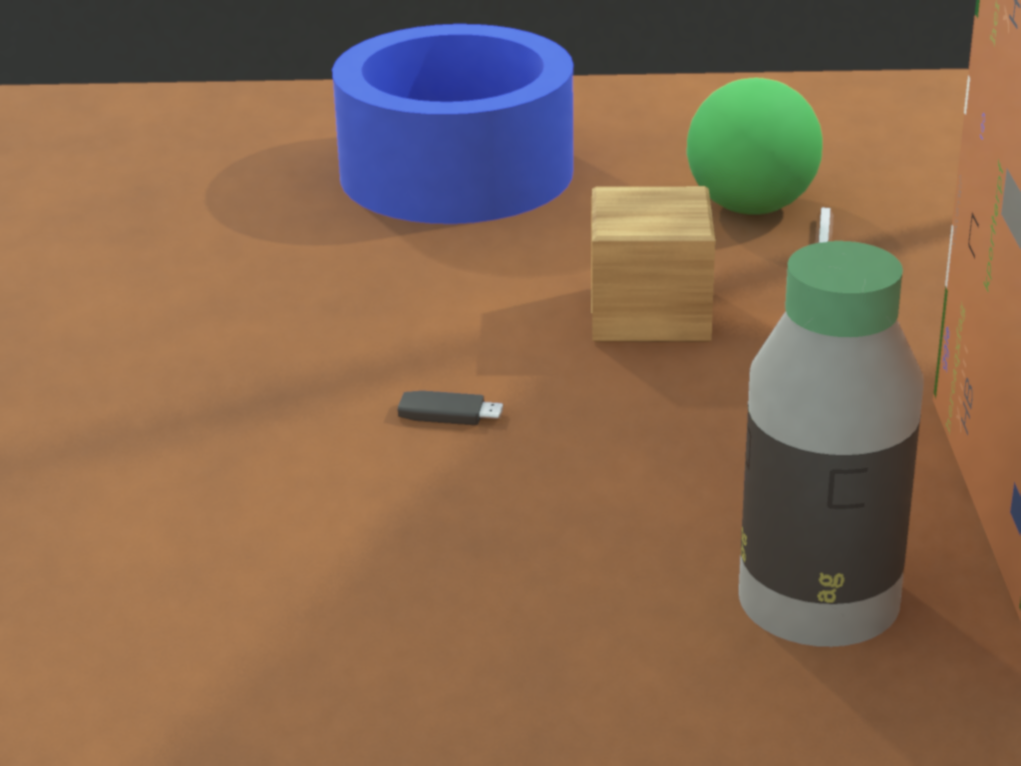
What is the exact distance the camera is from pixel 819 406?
503mm

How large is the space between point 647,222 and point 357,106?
0.503 ft

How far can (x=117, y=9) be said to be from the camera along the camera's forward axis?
1.27 meters

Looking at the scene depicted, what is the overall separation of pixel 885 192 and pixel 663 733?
0.35m

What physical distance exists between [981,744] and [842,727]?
3.6 centimetres

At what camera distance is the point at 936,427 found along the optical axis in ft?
2.10

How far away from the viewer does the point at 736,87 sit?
0.76 m

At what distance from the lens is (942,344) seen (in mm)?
635

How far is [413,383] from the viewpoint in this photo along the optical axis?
67.0 centimetres

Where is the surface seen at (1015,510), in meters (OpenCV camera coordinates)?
(0.145, 0.037, 0.550)

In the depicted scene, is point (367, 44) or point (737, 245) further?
point (367, 44)

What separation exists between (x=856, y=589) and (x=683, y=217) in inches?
7.59

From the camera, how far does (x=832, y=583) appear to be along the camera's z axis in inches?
20.84

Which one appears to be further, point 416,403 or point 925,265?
point 925,265

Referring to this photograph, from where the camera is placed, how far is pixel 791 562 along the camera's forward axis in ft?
1.74

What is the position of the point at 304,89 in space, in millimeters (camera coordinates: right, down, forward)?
(-97, -139, 905)

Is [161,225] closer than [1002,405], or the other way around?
[1002,405]
